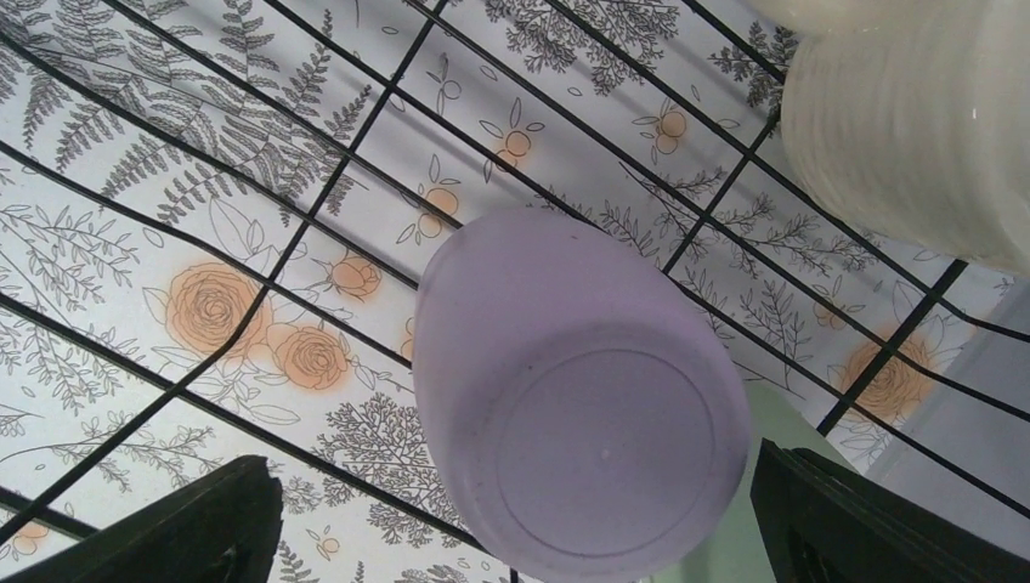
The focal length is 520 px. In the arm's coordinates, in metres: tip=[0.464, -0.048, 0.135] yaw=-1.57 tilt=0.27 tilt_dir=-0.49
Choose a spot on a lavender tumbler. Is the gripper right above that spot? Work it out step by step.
Lavender tumbler: at (581, 400)
Spot straight below the gripper: (527, 481)
Offset right in the picture ~ 0.008 m
Offset up in the picture ~ 0.020 m
Picture right, in the arm's axes = (cos(yaw), sin(yaw)) = (cos(-1.57), sin(-1.57)) = (0.001, -1.000)
Picture up, in the arm's axes = (-sin(yaw), cos(yaw)) = (1.000, 0.001)
Move = offset right * picture right + offset up * picture up = 0.008 * (0.001, -1.000) + 0.020 * (1.000, 0.001) = (0.020, -0.008) m
New position = tip + move = (0.464, -0.048) + (0.020, -0.008) = (0.484, -0.056) m
Distance to move = sqrt(0.020**2 + (-0.008)**2) = 0.022 m
Lined up (within 0.02 m)? 0.022 >= 0.02, so no
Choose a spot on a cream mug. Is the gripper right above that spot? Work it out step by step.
Cream mug: at (906, 130)
Spot straight below the gripper: (527, 481)
Offset right in the picture ~ 0.098 m
Offset up in the picture ~ 0.065 m
Picture right, in the arm's axes = (cos(yaw), sin(yaw)) = (cos(-1.57), sin(-1.57)) = (0.001, -1.000)
Picture up, in the arm's axes = (-sin(yaw), cos(yaw)) = (1.000, 0.001)
Move = offset right * picture right + offset up * picture up = 0.098 * (0.001, -1.000) + 0.065 * (1.000, 0.001) = (0.065, -0.098) m
New position = tip + move = (0.464, -0.048) + (0.065, -0.098) = (0.529, -0.146) m
Distance to move = sqrt(0.065**2 + (-0.098)**2) = 0.118 m
Lined up (within 0.02 m)? 0.118 >= 0.02, so no
